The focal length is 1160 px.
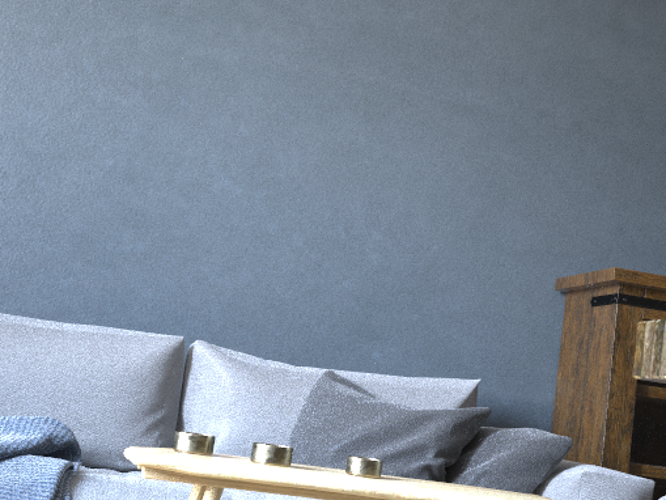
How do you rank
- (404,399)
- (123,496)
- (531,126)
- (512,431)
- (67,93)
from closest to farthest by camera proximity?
(123,496)
(512,431)
(404,399)
(67,93)
(531,126)

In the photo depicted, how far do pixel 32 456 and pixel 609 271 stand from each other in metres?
1.72

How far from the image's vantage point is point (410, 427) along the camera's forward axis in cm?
301

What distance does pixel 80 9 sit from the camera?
3.62 metres

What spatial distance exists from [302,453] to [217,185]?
3.22 feet

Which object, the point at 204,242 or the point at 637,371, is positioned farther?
the point at 204,242

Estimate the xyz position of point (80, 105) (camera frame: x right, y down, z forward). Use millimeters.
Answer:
(-778, -447, 3595)

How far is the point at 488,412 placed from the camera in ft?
10.1

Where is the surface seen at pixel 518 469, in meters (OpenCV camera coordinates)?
(0.47, 0.56, 2.96)

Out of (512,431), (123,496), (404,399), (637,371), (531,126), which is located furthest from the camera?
(531,126)

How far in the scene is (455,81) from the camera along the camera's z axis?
385cm

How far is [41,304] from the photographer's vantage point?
3.51m

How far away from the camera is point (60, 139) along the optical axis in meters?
3.57

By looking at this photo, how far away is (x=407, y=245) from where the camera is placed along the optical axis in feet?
12.3

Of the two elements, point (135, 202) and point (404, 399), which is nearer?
point (404, 399)

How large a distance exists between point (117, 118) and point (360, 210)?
818mm

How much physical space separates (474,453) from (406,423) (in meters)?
0.20

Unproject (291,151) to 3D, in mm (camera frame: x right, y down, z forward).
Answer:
(-133, -317, 3714)

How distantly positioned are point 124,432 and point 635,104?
6.76 ft

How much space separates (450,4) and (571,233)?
2.87 feet

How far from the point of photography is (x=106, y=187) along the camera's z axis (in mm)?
3585

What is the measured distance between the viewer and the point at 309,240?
3698 mm
